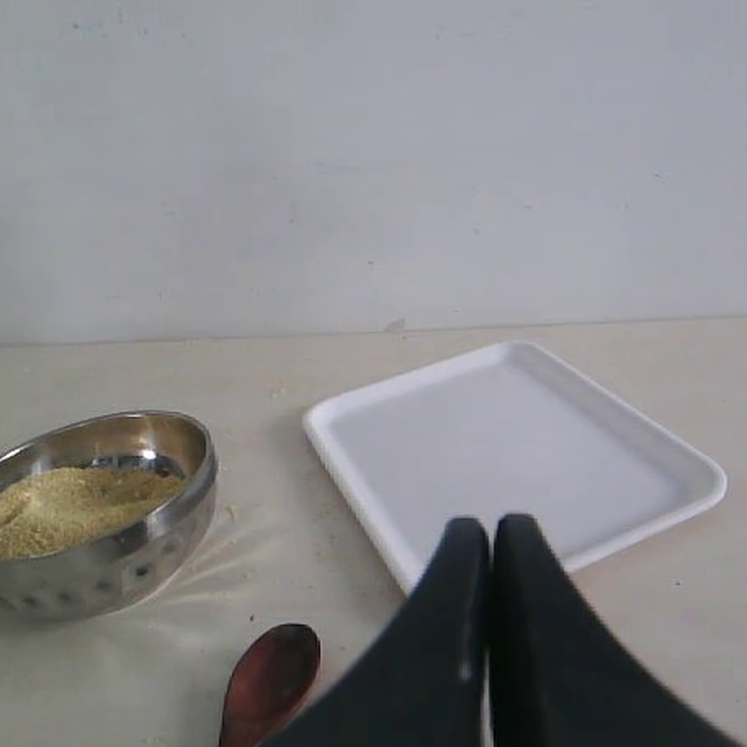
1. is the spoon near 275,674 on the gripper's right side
no
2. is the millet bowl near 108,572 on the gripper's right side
no
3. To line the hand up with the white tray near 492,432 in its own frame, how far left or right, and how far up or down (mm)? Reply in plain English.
The in-plane displacement from the gripper axis to the white tray near 492,432 amounts to 4 mm right and 169 mm down.
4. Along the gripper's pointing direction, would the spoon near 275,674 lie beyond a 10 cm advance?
yes
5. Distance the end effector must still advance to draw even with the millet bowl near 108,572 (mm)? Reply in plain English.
Along the gripper's pointing direction, the millet bowl near 108,572 lies ahead of the fingertips by 239 mm.
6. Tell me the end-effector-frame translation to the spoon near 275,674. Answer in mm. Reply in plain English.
In the end effector's own frame, reaching the spoon near 275,674 takes a move of 99 mm left, 197 mm down and 201 mm forward.
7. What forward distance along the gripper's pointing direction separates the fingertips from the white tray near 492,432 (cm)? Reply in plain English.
Projected onto the approach axis, the distance from the fingertips to the white tray near 492,432 comes to 39.8 cm.
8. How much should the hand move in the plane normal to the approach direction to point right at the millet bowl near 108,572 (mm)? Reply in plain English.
To line the gripper up with the millet bowl near 108,572 in its own frame, it should move 187 mm left and 167 mm down.
